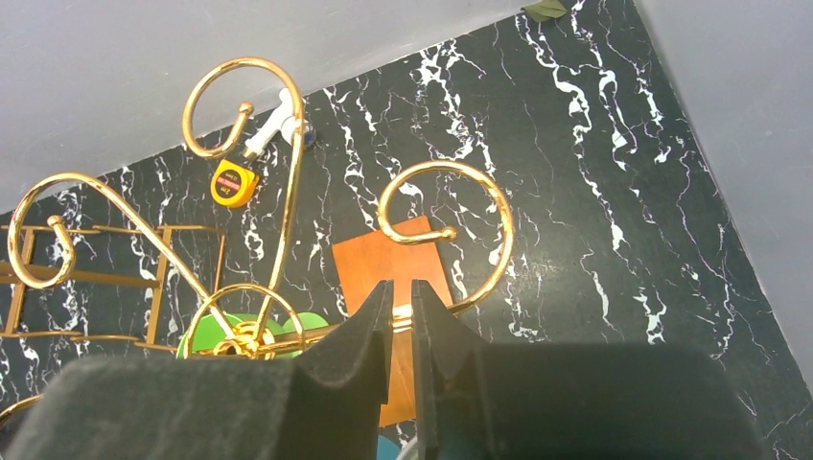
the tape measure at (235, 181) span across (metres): 0.060
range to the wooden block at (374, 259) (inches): 19.3
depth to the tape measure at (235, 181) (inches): 21.6
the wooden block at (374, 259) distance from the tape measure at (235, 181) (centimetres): 22.1
